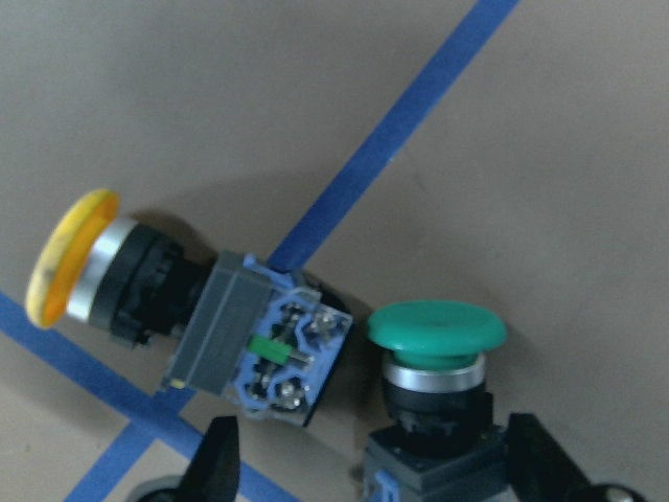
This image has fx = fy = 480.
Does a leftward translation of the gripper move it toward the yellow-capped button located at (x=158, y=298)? Yes
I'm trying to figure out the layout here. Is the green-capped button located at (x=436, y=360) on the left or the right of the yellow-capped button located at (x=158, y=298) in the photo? Right
